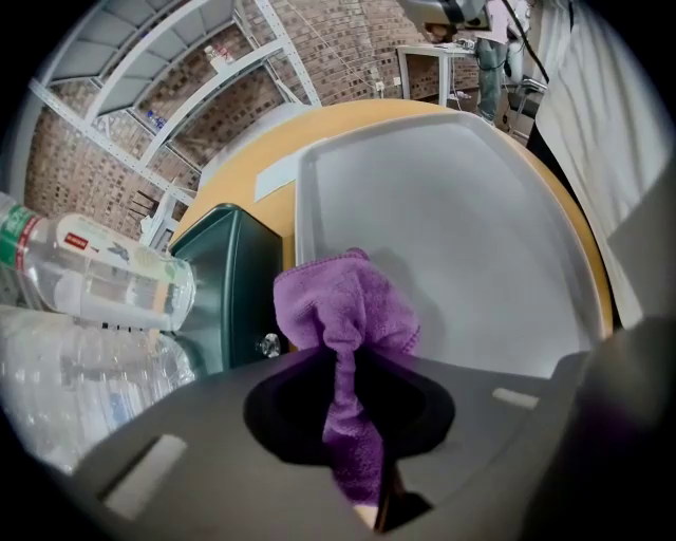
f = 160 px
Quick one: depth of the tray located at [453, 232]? Roughly 12.2 centimeters
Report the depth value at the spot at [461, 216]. Roughly 12.3 centimeters
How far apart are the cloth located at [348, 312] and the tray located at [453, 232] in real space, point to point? Roughly 11.5 centimeters
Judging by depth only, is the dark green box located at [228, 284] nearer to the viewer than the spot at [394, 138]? Yes
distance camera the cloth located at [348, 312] Roughly 9.8 centimeters
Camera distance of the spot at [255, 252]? Roughly 13.6 centimeters
